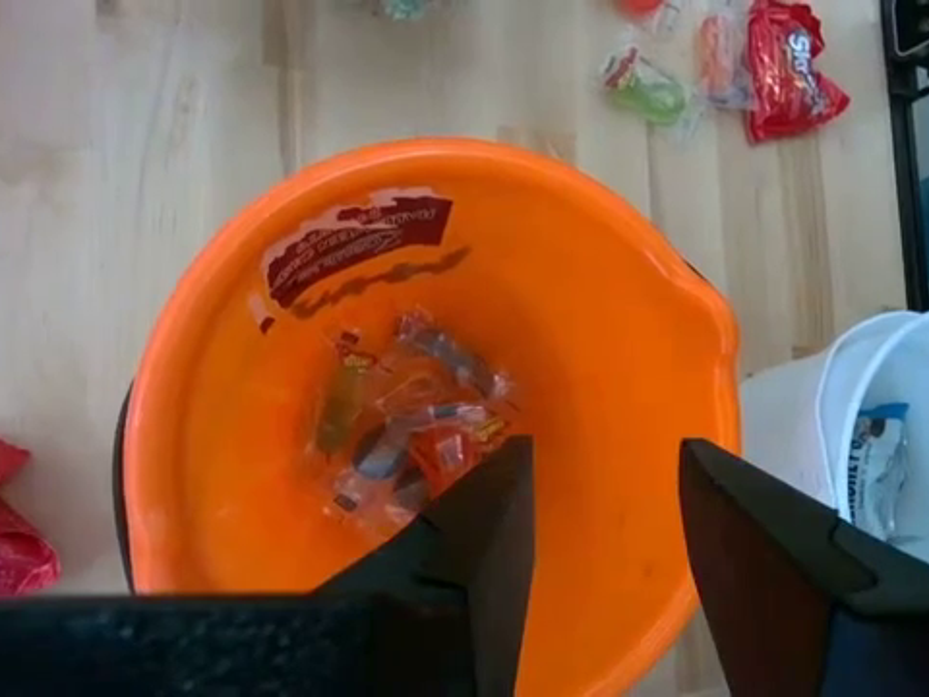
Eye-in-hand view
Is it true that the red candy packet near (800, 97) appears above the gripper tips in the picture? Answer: Yes.
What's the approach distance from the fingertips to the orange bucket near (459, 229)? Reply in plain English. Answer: 4.6 inches forward.
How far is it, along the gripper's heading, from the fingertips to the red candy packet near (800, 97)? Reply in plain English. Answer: The red candy packet near (800, 97): 12.0 inches.
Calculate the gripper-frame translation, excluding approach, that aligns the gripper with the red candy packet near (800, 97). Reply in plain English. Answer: Roughly 5.4 inches to the right and 2.9 inches up.
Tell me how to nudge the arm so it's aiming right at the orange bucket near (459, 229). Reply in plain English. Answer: It needs 1.7 inches to the left and 0.9 inches up.
